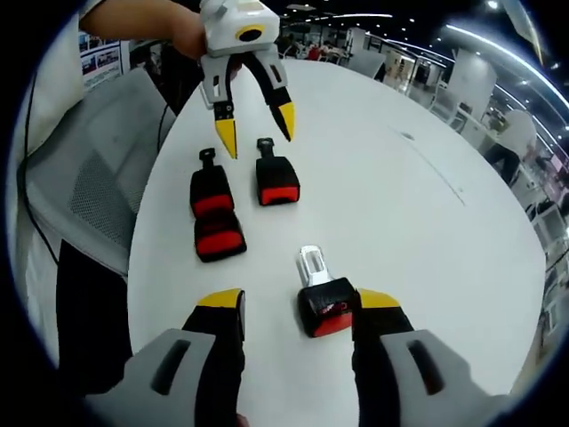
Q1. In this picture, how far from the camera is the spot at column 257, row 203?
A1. 9.6 inches.

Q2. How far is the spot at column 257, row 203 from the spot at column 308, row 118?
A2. 10.7 inches.

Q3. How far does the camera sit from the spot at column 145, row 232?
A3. 7.8 inches.

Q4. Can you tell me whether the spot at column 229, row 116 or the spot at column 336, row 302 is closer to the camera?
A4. The spot at column 336, row 302.

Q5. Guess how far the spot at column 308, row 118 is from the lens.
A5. 15.6 inches.

